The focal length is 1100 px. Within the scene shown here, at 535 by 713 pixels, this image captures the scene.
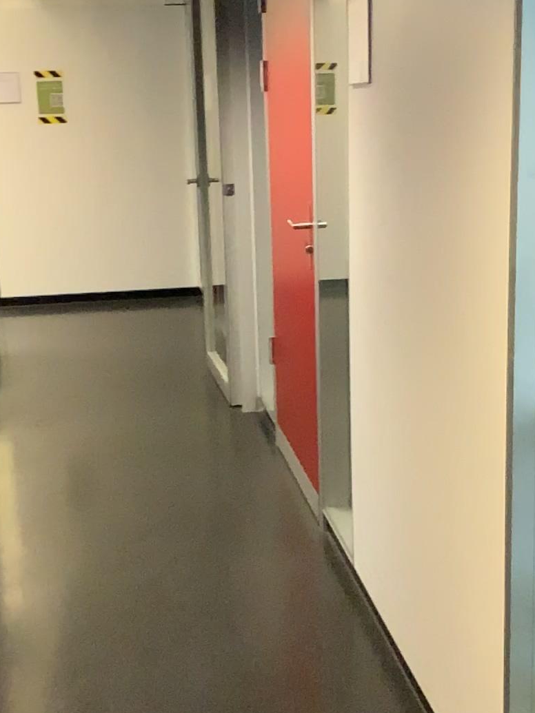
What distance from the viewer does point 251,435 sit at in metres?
4.88

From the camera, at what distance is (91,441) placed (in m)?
4.83

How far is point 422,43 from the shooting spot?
2315 millimetres

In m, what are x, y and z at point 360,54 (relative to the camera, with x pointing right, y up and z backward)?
(0.26, 0.86, -3.10)

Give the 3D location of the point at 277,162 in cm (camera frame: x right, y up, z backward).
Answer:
(4, 79, -447)

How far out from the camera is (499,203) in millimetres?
1897

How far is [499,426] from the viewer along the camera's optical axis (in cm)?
198

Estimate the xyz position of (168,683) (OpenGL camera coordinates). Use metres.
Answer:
(-0.25, -0.84, -2.83)

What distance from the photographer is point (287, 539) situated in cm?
374

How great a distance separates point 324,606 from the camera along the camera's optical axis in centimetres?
322

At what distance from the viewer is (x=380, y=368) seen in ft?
10.5

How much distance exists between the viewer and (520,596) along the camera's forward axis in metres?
2.01
